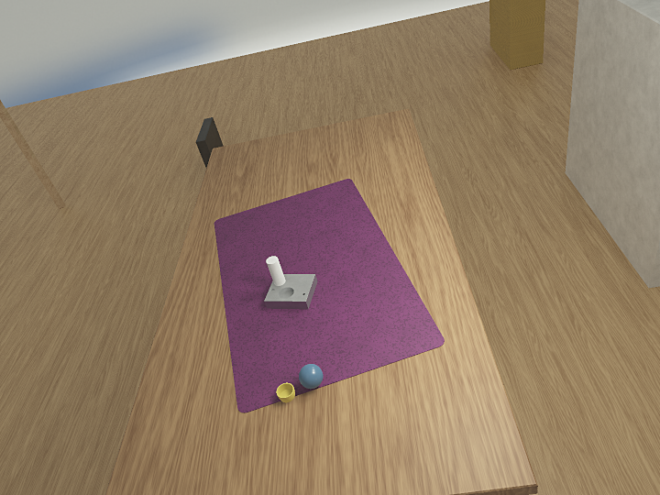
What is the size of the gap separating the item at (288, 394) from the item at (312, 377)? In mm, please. 15
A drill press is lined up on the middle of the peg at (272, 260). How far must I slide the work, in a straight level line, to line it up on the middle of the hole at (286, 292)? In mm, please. 44
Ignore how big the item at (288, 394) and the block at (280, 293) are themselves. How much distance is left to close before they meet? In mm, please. 207
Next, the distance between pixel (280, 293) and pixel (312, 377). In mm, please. 274
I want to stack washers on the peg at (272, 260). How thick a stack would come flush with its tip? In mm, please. 67
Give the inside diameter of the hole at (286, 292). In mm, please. 36
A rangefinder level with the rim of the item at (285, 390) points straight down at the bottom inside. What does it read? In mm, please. 15
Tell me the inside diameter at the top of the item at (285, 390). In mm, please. 30
